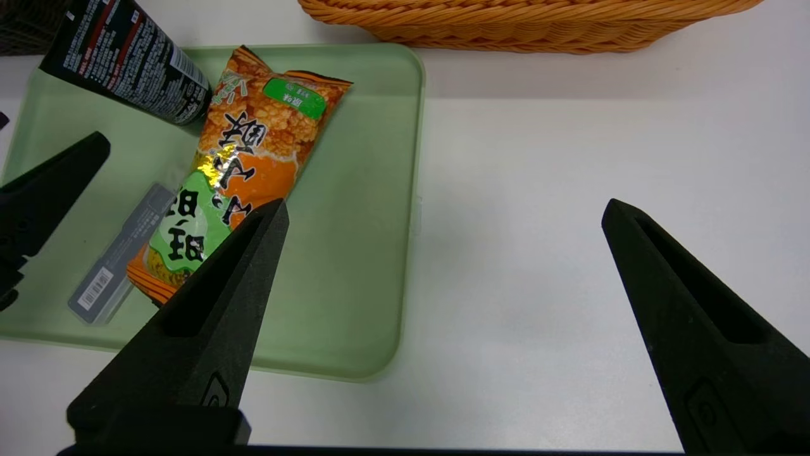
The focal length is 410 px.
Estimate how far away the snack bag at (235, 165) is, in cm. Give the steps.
Real size ≈ 20.2 cm
Edges: (158, 301), (290, 71)
Apparent size = sqrt((290 - 158)^2 + (301 - 71)^2) = 265 px
Depth = focal length * real size / apparent size = 410 * 20.2 / 265 = 31.3 cm
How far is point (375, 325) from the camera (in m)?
0.304
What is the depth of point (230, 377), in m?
0.082
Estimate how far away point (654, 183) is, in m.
0.297
